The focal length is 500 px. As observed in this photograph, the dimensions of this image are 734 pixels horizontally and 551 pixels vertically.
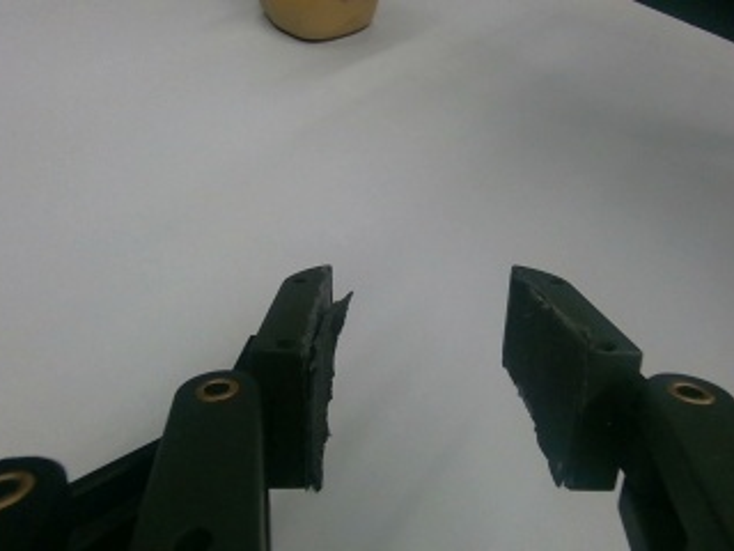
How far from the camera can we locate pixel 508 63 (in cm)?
36.5

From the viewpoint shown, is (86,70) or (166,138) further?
(86,70)

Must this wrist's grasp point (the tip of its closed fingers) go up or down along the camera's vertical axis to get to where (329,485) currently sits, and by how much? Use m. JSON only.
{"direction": "down", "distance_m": 0.064}

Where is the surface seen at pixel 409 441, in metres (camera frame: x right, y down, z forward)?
(0.016, 0.061, 0.183)

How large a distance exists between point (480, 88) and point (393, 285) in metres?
0.185

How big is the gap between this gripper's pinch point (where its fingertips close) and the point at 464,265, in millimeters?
132

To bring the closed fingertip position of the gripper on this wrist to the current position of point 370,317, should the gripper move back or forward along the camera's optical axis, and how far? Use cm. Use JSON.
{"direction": "forward", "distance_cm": 10.1}

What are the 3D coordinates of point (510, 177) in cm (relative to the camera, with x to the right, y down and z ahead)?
(8.3, -5.6, 28.5)

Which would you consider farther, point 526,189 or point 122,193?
point 526,189

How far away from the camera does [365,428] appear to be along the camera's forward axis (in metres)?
0.184

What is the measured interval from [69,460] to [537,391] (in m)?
0.153

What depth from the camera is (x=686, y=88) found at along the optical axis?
1.269ft

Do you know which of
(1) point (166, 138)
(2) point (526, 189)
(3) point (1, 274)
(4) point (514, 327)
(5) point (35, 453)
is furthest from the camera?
(2) point (526, 189)

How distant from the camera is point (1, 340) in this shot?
18.3 cm

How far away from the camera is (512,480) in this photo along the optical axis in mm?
181

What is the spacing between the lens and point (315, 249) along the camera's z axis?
0.232m

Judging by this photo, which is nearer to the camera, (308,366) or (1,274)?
(308,366)

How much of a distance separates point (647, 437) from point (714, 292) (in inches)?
9.54

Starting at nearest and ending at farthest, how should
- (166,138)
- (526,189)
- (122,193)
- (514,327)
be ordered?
(514,327) < (122,193) < (166,138) < (526,189)

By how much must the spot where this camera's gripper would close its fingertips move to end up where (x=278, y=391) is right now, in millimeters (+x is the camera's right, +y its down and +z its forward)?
(-26, 10, -37)

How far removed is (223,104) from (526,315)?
0.245m

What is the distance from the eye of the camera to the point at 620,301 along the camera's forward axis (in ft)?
0.793

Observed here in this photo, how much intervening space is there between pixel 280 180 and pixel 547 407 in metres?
0.200

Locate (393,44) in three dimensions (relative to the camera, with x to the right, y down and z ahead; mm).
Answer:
(19, -165, 354)

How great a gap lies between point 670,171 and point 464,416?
23.5 centimetres

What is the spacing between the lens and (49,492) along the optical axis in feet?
0.181

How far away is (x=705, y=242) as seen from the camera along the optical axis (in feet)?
0.916
